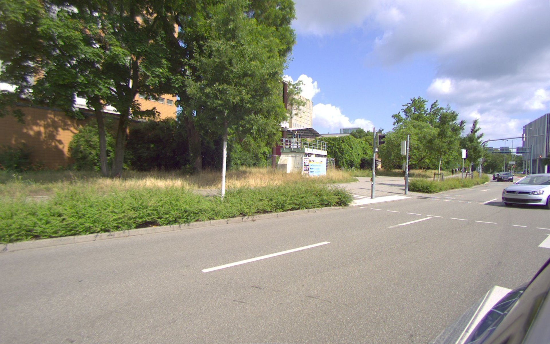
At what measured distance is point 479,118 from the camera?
97.0ft

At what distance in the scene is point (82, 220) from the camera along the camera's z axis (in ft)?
19.7

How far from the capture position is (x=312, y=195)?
1055 centimetres

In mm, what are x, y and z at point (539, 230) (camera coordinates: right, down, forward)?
(6752, 1490, 7165)

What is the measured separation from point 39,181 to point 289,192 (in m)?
12.6

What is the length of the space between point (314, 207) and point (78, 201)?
7200mm

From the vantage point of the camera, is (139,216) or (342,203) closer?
(139,216)

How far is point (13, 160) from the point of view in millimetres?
18009

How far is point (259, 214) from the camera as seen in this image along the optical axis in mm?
8685

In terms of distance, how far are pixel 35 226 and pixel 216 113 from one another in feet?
16.8

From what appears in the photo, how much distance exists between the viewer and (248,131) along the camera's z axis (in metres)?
8.77

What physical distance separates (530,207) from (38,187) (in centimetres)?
2008

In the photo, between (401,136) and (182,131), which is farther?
(401,136)

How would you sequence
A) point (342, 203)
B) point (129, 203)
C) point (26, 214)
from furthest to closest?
point (342, 203) → point (129, 203) → point (26, 214)

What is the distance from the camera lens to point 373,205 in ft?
38.9

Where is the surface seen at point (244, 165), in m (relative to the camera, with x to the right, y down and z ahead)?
(-2.60, -0.26, 27.44)

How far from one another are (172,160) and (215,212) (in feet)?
61.5

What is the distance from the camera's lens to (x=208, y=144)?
80.0 ft

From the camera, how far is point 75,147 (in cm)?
2140

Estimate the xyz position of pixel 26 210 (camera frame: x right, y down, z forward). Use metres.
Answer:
(-4.98, 0.82, 5.79)

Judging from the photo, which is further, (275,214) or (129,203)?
(275,214)

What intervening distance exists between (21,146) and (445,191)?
28.9 meters

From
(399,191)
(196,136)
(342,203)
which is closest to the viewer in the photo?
(342,203)
